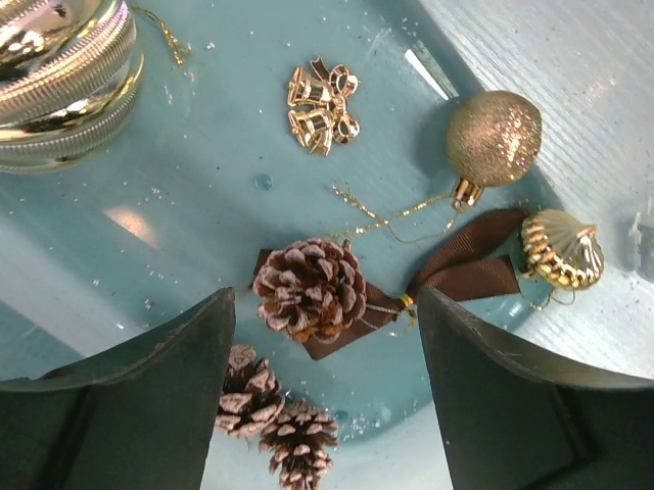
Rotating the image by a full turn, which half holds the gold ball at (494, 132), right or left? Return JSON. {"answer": "right"}
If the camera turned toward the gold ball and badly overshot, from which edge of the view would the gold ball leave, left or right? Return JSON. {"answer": "left"}
